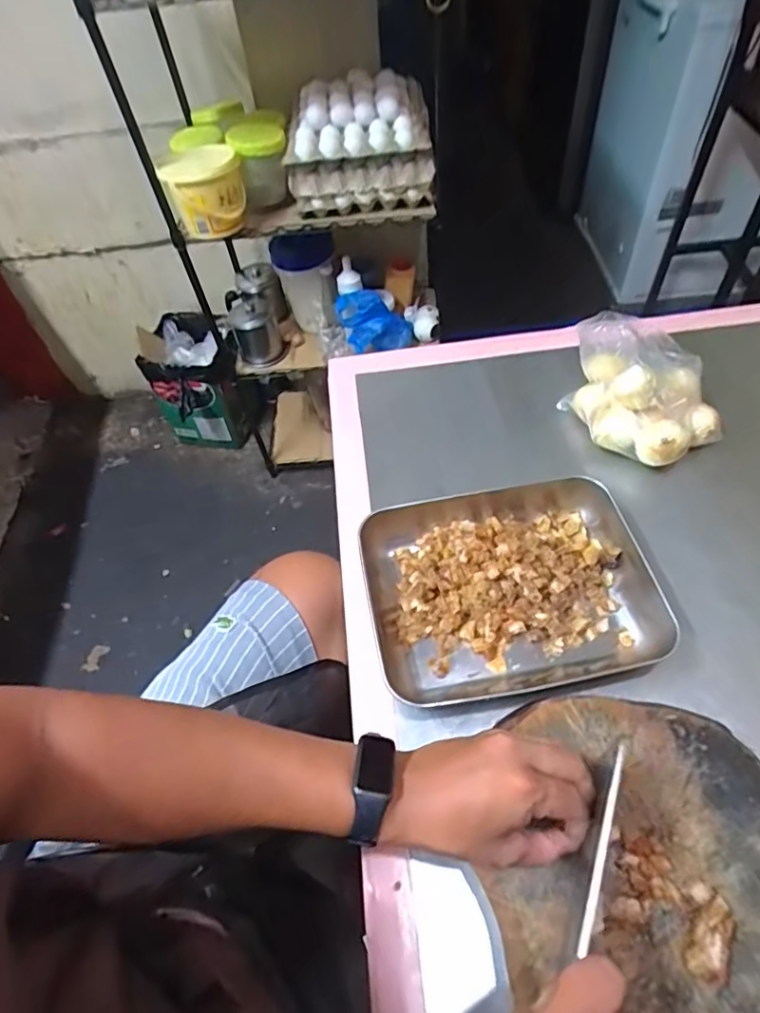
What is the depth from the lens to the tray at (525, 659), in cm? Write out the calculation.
Opposite edges: (372, 623), (657, 577)
True span across the view ~ 27.2 cm
Span in pixels = sqrt((657 - 372)**2 + (623 - 577)**2) = 289 px
Focal length ~ 560 px
Depth = focal length * true span / span in pixels = 560 * 27.2 / 289 = 52.7 cm
